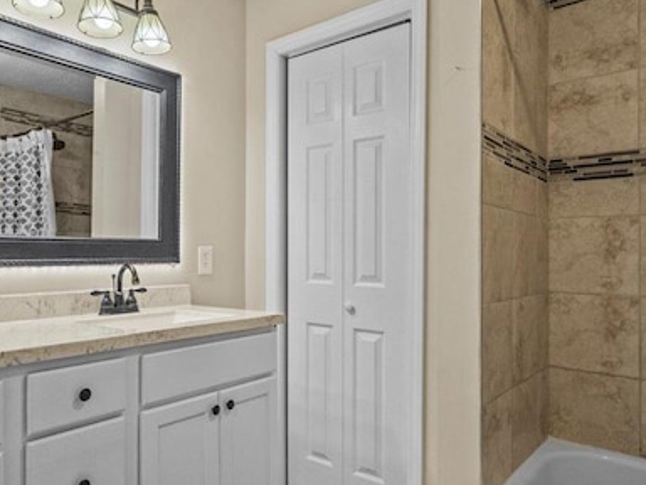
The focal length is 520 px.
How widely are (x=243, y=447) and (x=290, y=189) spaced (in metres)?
1.20

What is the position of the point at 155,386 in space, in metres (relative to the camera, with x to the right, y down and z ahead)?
(-0.48, 0.41, 1.44)

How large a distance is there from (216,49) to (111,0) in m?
0.59

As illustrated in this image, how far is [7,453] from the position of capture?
111 centimetres

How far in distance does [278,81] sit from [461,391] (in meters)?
1.60

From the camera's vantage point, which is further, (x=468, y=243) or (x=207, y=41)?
(x=207, y=41)

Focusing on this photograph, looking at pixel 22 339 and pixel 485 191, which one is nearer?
pixel 22 339

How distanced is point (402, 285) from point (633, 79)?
121 centimetres

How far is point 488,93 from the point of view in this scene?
1755 millimetres

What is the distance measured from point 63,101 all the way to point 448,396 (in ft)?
5.55

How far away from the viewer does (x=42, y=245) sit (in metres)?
1.71

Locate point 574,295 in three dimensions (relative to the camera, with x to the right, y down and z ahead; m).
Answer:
(1.05, 0.23, 2.31)

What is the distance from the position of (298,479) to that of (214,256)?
1.11 m

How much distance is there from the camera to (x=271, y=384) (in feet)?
6.07

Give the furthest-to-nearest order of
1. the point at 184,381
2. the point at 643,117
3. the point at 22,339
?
the point at 643,117
the point at 184,381
the point at 22,339

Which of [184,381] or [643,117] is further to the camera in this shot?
[643,117]

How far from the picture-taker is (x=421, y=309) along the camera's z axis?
2016 mm

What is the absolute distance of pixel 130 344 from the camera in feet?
4.44

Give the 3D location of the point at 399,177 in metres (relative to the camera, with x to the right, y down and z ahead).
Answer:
(0.30, -0.26, 2.13)

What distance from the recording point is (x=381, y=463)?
7.07 ft

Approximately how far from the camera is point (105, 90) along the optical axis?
6.36ft

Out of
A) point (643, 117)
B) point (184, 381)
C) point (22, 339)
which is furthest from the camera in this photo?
point (643, 117)

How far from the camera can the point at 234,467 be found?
5.53 ft
